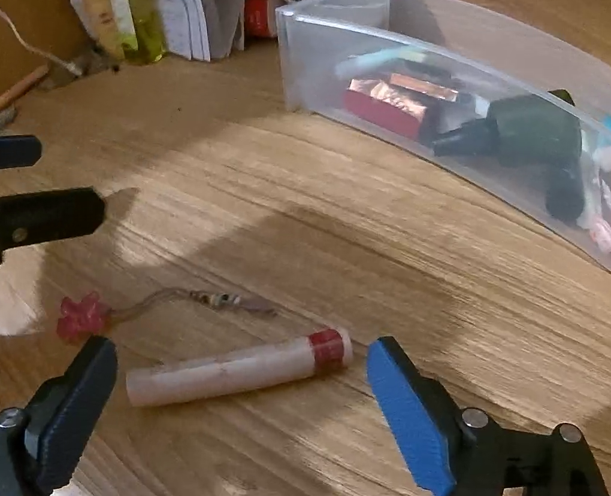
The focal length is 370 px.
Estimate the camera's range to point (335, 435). Around 12.2 centimetres.
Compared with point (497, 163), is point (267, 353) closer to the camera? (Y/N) Y.
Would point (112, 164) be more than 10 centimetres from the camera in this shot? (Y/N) Y.
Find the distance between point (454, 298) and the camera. Around 15.9 centimetres.
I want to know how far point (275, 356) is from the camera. Around 12.6 centimetres.
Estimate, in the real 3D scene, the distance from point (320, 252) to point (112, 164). Around 15.6 centimetres.
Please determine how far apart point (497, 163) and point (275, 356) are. Around 15.8 centimetres.
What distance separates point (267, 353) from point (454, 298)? Around 8.9 centimetres.
